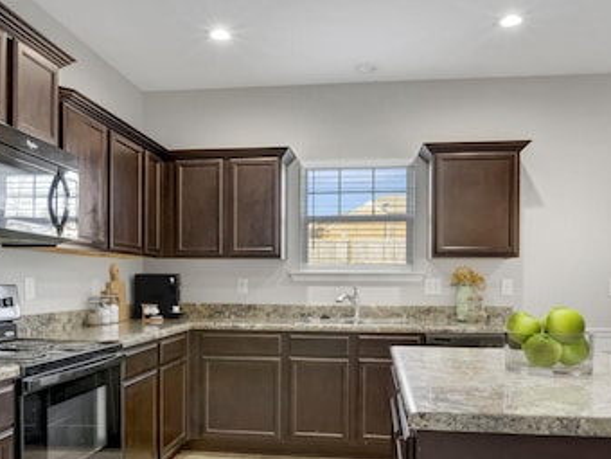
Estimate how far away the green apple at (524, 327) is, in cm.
180.1
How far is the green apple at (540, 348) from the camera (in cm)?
171.3
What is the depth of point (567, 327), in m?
1.67
